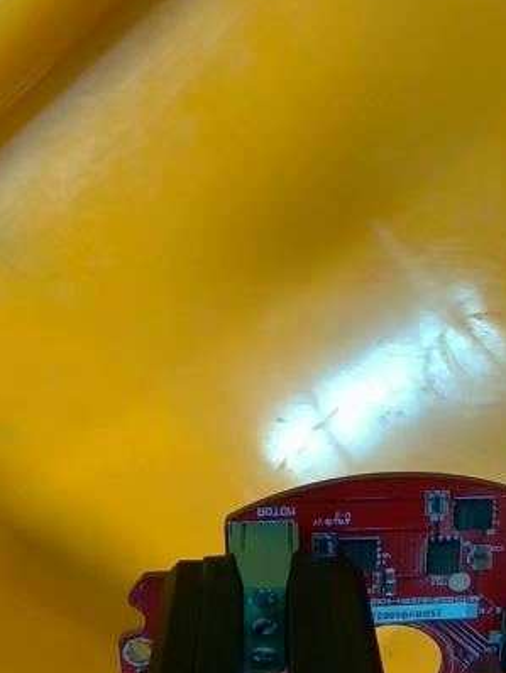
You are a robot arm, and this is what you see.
Along the viewing direction, how far away is pixel [56, 357]? Roughly is fine.

about 0.18 m

At what distance from the camera does the circuit board at [435, 587] appear? Roughly is fine.

about 0.12 m

Looking at this photo, what's the depth of the yellow bin at [183, 298]? Roughly is fine.

about 0.17 m

Would pixel [129, 569] be farther from the viewpoint than pixel [285, 34]?

yes

Estimate, in the real 3D scene, the distance from the circuit board at [435, 587] to pixel [38, 612]. Roughly is fine.

about 0.14 m

Work out how far pixel [476, 372] is from the camera's viewpoint. Roughly is fine.

about 0.19 m

What is the true 3D distance from pixel [70, 337] to the yellow bin at [183, 298]? Roughly is fine.

about 0.03 m

